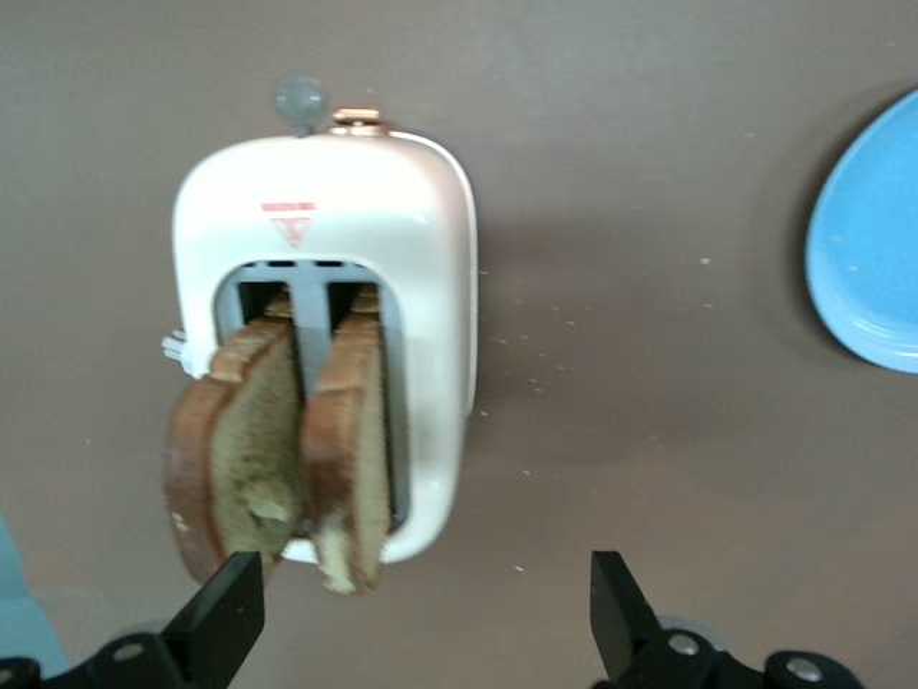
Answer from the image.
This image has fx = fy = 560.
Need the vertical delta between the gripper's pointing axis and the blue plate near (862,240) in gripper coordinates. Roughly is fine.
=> up by 12 centimetres
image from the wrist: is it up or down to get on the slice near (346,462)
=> up
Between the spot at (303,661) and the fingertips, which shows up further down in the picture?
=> the spot at (303,661)
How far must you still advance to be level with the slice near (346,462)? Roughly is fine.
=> roughly 5 centimetres
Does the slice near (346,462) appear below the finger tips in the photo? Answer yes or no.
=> no
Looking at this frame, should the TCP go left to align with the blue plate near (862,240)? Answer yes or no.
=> no
